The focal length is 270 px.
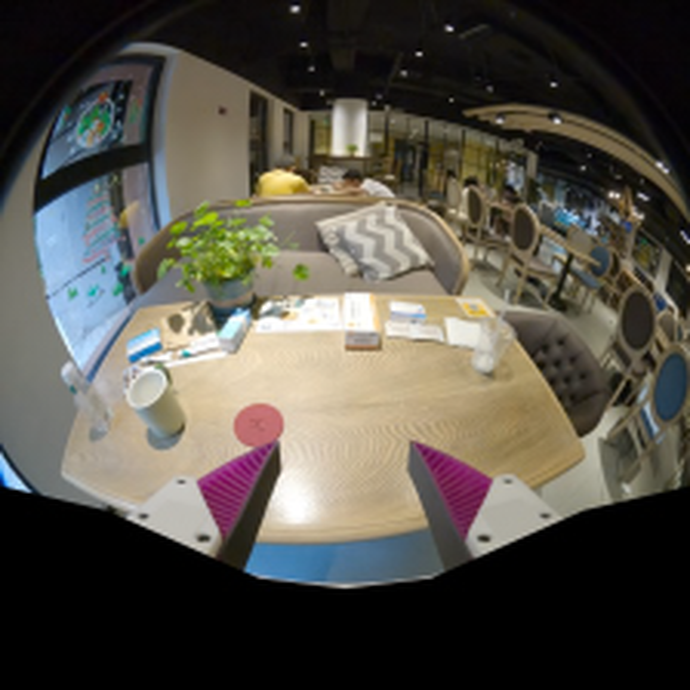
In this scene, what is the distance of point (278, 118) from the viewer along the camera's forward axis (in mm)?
3445

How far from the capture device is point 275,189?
193.1 centimetres

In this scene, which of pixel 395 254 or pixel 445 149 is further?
pixel 445 149

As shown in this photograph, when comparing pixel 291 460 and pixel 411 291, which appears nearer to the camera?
pixel 291 460

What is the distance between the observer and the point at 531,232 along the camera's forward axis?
1.791 metres

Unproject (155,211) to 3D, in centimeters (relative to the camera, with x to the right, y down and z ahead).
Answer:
(-137.0, -96.0, 138.3)

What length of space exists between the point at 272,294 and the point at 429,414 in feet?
3.002

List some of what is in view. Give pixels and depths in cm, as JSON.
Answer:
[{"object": "white mug", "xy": [146, 392], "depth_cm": 37.8}, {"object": "book", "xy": [408, 312], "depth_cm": 68.1}, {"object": "green potted plant", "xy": [217, 254], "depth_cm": 53.4}, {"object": "round wooden table", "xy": [355, 432], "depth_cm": 43.1}, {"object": "red round coaster", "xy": [260, 426], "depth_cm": 42.8}, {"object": "small white cup", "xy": [485, 352], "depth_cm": 52.9}]

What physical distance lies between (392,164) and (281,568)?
649.7cm

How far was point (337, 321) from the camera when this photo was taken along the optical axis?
0.669 meters

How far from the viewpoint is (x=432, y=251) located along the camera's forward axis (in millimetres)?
1388

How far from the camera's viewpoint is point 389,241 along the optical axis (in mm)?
1317

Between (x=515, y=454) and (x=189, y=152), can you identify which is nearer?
(x=515, y=454)

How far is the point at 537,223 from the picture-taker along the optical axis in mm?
1689

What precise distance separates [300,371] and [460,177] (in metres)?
6.674

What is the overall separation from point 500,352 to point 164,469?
2.263 ft

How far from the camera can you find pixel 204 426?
1.366ft

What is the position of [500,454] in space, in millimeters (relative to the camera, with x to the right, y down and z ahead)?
(275, 196, 391)
